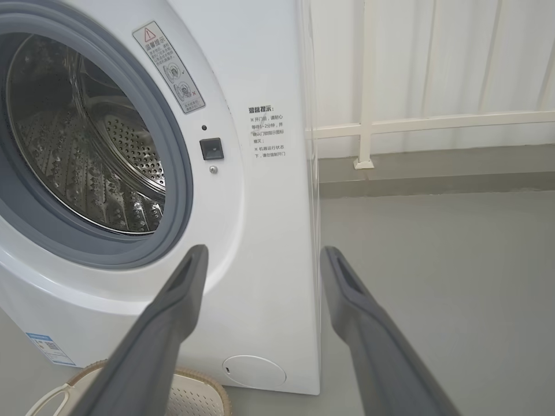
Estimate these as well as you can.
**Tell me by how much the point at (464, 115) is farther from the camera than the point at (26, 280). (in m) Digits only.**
0.52

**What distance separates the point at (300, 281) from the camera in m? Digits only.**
0.32

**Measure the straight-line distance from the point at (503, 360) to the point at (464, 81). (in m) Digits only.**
0.78

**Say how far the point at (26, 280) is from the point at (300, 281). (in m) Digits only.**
0.42

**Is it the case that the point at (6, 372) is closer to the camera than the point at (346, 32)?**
yes

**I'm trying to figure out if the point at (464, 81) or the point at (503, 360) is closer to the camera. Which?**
point at (503, 360)

